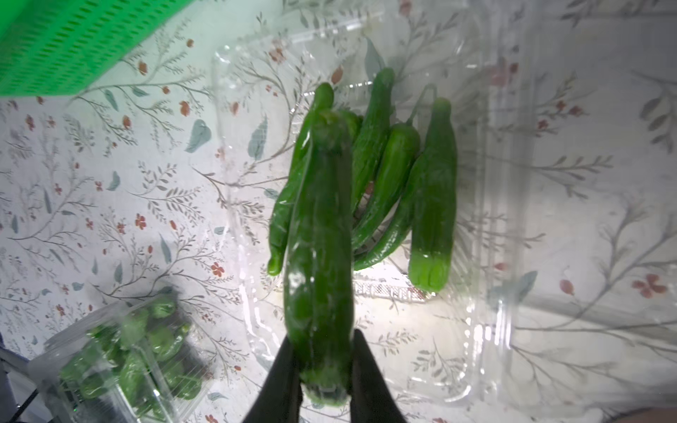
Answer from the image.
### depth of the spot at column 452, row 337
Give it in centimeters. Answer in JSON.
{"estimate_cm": 16.4}

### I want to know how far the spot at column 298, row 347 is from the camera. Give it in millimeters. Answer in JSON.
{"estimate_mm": 70}

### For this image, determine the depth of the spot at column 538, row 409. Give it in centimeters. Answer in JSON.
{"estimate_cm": 15.3}

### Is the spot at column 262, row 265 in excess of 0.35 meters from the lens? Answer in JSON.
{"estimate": false}

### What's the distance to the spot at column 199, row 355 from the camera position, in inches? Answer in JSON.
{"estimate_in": 10.3}

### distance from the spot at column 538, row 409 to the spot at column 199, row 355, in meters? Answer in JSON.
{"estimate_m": 0.298}

